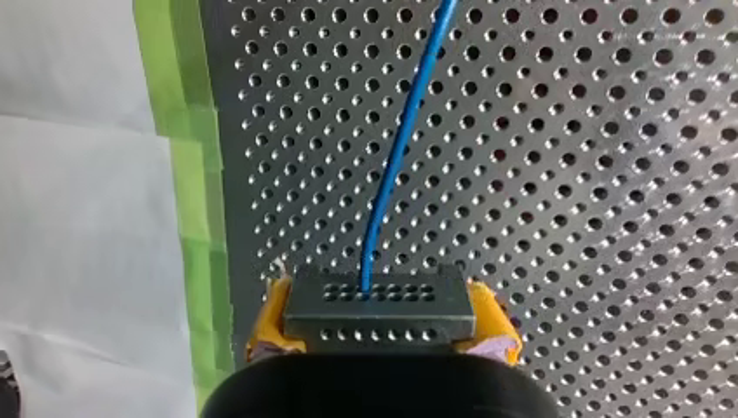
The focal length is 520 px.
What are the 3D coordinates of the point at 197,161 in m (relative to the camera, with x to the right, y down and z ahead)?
(-0.127, -0.046, 0.384)

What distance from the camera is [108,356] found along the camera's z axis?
0.516 m

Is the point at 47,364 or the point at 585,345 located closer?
the point at 585,345

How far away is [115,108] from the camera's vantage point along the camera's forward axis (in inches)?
15.21

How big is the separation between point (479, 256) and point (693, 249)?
0.126 m

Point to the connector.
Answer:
(378, 305)

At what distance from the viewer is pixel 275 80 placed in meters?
0.343

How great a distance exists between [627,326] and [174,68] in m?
0.350

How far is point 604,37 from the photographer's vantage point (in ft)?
0.936

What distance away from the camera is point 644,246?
1.060 feet

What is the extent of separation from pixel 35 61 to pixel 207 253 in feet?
0.623

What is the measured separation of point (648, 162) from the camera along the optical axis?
30.5 cm

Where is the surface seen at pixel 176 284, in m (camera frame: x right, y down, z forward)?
(-0.164, 0.051, 0.443)

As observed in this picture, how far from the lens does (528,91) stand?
30.5cm

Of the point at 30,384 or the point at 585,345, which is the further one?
the point at 30,384

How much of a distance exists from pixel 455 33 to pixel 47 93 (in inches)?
12.20

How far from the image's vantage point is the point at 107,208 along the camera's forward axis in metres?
0.433

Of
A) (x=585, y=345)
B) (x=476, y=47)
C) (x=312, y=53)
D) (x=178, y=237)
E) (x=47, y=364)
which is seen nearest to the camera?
(x=476, y=47)
